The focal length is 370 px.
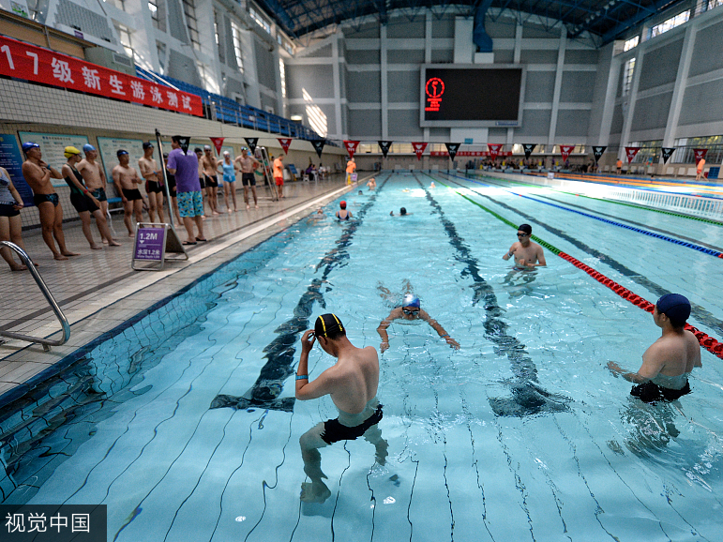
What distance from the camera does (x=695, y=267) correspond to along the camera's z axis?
4815mm

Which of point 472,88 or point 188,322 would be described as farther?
point 472,88

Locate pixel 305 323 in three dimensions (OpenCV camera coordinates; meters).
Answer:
(-0.54, 0.52, 3.68)

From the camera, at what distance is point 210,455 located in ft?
6.88

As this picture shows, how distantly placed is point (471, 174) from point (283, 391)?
1097 inches

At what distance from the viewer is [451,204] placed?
11.2 m

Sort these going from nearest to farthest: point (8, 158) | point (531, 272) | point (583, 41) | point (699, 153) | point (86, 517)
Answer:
point (86, 517)
point (531, 272)
point (8, 158)
point (699, 153)
point (583, 41)

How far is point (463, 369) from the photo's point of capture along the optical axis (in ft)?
9.29

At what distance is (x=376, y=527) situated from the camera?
167 centimetres

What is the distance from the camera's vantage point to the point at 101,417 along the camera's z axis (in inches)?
93.7

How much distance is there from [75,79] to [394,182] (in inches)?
592

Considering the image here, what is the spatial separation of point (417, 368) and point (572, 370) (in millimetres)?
1180

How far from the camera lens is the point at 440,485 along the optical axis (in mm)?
1855

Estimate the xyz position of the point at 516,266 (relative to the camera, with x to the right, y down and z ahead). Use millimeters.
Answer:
(2061, -55, 4749)

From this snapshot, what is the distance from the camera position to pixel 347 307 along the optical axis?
405cm

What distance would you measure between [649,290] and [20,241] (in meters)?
7.56

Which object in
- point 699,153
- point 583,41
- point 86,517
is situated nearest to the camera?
point 86,517

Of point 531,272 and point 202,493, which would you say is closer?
point 202,493

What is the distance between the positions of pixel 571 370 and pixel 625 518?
4.12ft

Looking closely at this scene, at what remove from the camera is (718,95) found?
17.9m

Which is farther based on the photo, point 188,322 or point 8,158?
point 8,158

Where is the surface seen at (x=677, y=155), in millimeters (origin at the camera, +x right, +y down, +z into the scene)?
(19185, -7013, 21071)

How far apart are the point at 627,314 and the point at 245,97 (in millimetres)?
23024
